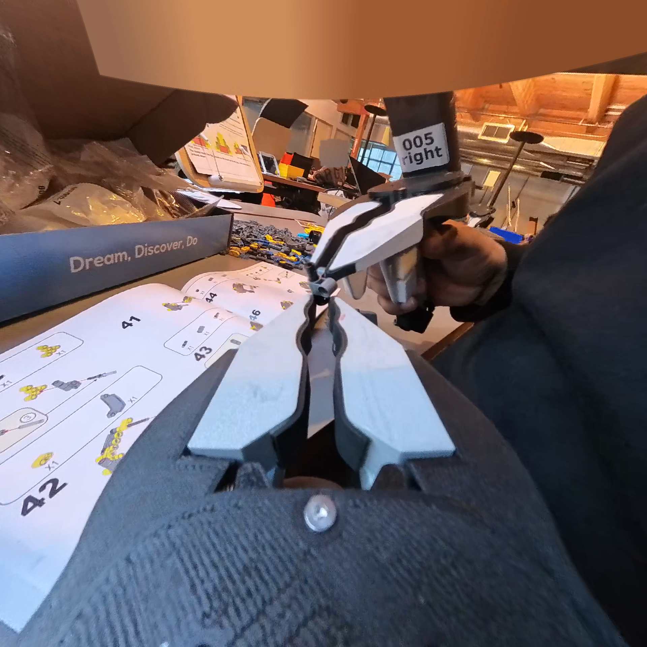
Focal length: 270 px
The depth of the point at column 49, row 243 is 0.175 m.
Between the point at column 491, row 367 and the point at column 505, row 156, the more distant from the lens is the point at column 505, row 156.
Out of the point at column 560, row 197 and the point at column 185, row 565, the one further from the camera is the point at column 560, row 197.
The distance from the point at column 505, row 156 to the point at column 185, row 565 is 6.668 m.
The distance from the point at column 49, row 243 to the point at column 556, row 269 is 0.313 m.
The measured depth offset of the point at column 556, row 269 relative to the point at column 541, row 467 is 0.034 m.
